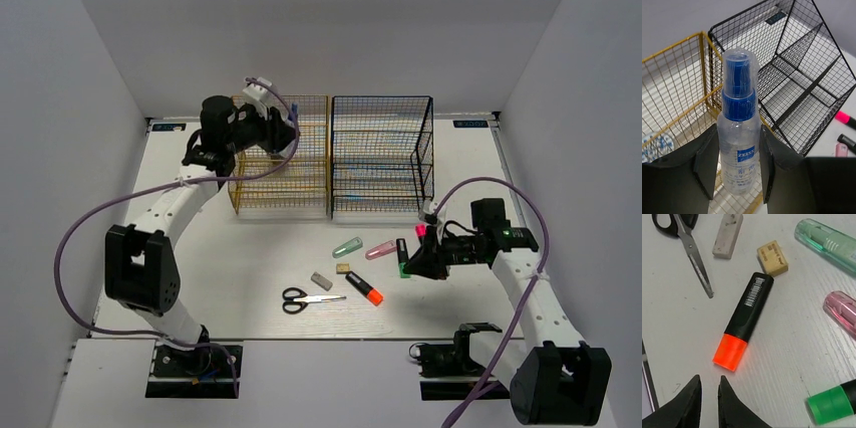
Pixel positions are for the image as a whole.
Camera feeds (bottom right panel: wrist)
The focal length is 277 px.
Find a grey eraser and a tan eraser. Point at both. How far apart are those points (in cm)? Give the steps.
Grey eraser: pixel (727, 233), depth ≈ 30.8 cm
Tan eraser: pixel (773, 258), depth ≈ 28.3 cm
Difference across the image ≈ 5.9 cm
Depth difference = 30.8 - 28.3 = 2.5 cm
Distance = sqrt(difference across the image^2 + depth difference^2) = sqrt(5.9^2 + 2.5^2) = 6.4 cm
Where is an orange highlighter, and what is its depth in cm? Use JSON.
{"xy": [743, 319], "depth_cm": 27.9}
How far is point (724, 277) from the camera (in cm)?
31.1
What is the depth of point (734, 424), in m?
0.085
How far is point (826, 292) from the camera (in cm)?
27.1
